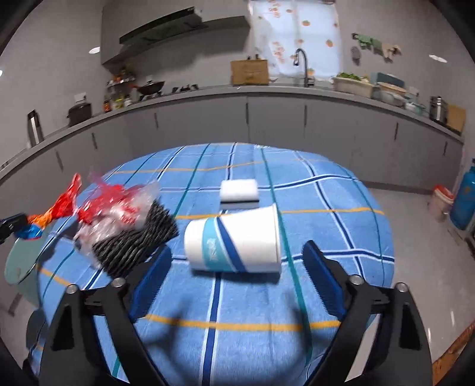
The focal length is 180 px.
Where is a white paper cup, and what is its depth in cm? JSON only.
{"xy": [243, 241], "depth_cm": 14.6}
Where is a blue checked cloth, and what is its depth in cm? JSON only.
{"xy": [210, 329], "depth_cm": 12.0}
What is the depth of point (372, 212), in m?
0.225
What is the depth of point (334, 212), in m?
0.232
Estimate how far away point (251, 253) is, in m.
0.143
